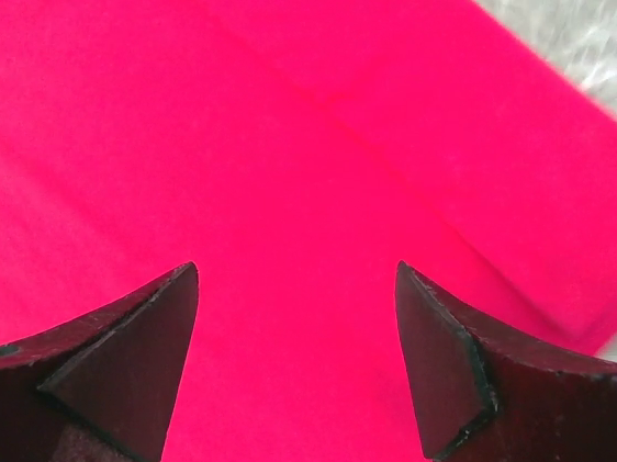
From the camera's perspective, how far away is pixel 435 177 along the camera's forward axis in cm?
23.9

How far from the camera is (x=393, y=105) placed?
0.238 m

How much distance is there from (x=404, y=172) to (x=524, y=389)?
19.2cm

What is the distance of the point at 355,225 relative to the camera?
0.250 meters

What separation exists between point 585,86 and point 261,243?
0.198 metres

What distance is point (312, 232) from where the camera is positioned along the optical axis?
0.834ft

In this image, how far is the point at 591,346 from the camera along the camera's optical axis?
23.9cm

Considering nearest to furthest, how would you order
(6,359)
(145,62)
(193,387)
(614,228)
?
(6,359) → (614,228) → (145,62) → (193,387)

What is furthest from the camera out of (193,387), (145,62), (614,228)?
(193,387)

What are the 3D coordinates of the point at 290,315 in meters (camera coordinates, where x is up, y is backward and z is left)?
(-0.051, -0.263, 0.011)

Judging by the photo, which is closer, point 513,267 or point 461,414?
point 461,414

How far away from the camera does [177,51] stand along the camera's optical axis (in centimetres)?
25.1

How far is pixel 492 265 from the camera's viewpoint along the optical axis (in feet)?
0.791

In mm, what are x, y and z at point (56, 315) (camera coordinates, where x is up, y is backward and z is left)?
(-56, -286, 168)

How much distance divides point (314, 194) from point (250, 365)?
114mm

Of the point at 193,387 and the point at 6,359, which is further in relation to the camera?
the point at 193,387

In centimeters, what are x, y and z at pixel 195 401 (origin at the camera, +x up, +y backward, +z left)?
(-10.9, -27.9, 7.2)

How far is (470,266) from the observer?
0.798 feet

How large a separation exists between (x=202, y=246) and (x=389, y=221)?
4.48 inches

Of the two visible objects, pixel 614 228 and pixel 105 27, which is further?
pixel 105 27

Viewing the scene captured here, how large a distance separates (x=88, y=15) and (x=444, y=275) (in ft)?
0.858

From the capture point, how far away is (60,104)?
26.6cm

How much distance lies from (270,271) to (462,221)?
11.5cm
